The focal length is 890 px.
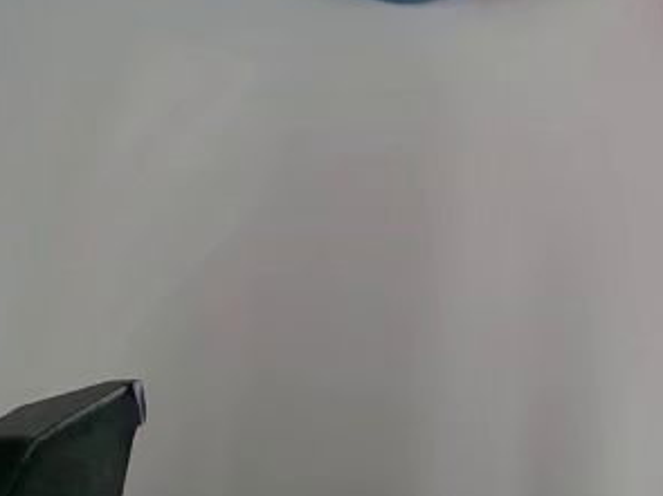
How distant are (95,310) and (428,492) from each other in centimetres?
10.2

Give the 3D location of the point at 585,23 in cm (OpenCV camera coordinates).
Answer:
(7.5, -6.6, 26.5)

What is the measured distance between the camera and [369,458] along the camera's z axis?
0.682 feet

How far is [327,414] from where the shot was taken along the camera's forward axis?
215 mm

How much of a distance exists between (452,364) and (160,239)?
89mm

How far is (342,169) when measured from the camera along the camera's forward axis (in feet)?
0.83

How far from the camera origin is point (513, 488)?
200mm

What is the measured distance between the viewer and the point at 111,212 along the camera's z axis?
0.838ft

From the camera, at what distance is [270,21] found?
28.5 cm

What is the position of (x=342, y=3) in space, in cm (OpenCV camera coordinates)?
(0.4, -7.5, 28.0)

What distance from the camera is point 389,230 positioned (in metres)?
0.24

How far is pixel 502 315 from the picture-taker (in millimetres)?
223

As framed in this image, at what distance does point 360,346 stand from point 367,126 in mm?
69

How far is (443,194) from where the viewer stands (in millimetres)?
244

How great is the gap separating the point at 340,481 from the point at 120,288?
8.2cm

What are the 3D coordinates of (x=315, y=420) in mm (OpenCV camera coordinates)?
(-4, 42, 215)

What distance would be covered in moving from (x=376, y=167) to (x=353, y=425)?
77mm
